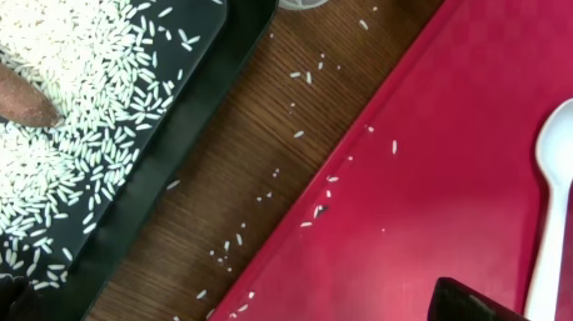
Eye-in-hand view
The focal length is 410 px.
[request] In this picture, the white spoon seen at (558,144) is left of the gripper or right? Answer in JSON.
[reply] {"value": "right"}
[request] Compute the displacement from the fingertips to the red tray seen at (526,44) in the end-effector frame. Use centimeters. Answer in JSON. Positive means right and up and forward.
[reply] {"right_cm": 17, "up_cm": 3, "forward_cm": 18}
[request] fingertips to the white spoon seen at (558,144), forward component along the gripper's axis only (centimeters)? Answer in JSON.
[reply] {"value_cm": 16}
